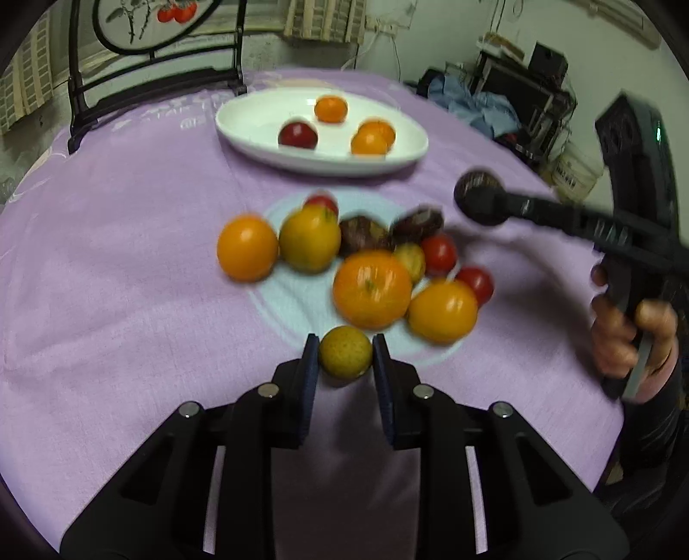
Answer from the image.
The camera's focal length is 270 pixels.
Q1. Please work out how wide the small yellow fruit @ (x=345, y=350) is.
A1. about 24 millimetres

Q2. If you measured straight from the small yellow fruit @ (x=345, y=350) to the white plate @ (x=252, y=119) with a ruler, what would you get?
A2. about 317 millimetres

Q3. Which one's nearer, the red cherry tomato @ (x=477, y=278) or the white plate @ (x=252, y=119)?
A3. the red cherry tomato

